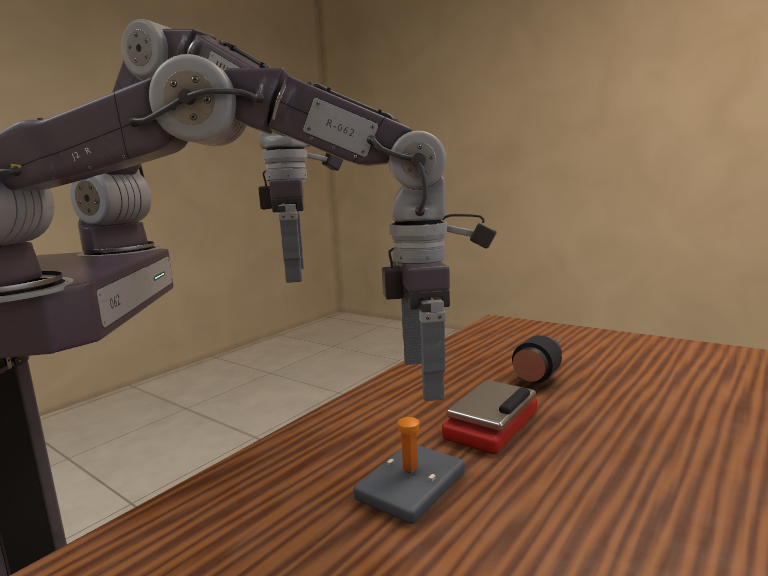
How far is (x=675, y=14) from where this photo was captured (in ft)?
8.800

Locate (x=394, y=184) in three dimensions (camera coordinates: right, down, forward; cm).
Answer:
(8.6, -84.5, 401.6)

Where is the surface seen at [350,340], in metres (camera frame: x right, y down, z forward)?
(-0.258, 0.405, 3.794)

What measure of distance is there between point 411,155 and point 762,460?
0.672 m

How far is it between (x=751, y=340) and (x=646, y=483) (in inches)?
106.34

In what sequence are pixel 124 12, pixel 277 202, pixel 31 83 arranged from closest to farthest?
pixel 277 202, pixel 31 83, pixel 124 12

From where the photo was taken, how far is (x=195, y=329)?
11.387ft

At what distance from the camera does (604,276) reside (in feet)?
10.409

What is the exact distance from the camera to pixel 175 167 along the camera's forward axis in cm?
325.2

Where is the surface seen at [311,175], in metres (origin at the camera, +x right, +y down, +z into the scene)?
(-0.624, -0.968, 4.233)

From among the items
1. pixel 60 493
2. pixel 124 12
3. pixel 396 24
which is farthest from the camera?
pixel 396 24

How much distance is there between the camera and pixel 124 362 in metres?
3.093

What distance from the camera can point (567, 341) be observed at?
1259mm

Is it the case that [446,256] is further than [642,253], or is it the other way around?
[446,256]

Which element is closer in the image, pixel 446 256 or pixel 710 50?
pixel 710 50

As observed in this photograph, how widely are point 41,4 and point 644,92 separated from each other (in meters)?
3.337

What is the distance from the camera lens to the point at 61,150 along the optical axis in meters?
0.542

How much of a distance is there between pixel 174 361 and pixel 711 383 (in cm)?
318.5

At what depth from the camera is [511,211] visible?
3.463m

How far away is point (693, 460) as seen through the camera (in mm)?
720

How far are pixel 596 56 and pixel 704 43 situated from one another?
55.0 centimetres

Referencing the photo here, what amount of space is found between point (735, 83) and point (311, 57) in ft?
9.903
